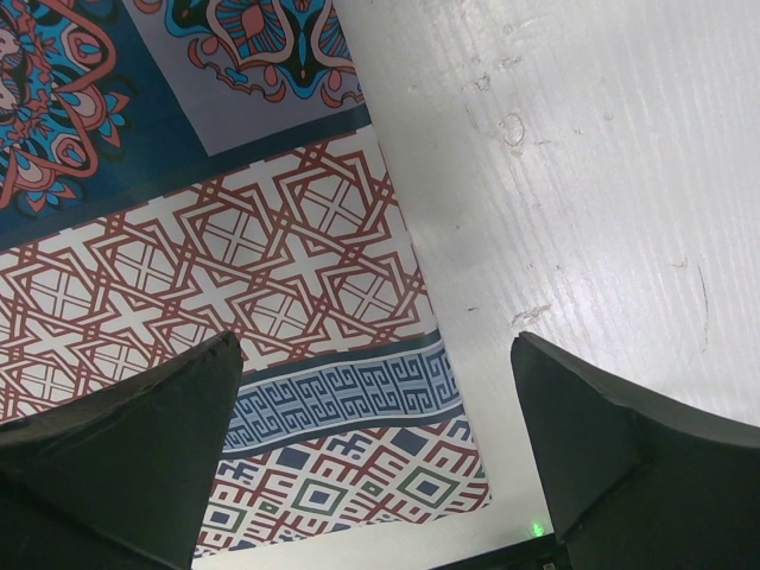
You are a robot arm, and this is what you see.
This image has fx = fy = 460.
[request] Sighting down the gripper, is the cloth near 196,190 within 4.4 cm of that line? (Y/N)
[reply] N
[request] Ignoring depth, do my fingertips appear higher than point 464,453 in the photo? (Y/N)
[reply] Y.
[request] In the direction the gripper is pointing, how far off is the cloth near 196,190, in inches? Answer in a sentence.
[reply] The gripper's remaining advance to be level with the cloth near 196,190 is 1.7 in.
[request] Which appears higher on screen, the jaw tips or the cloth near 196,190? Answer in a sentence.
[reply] In the photo, the cloth near 196,190 appears higher than the jaw tips.
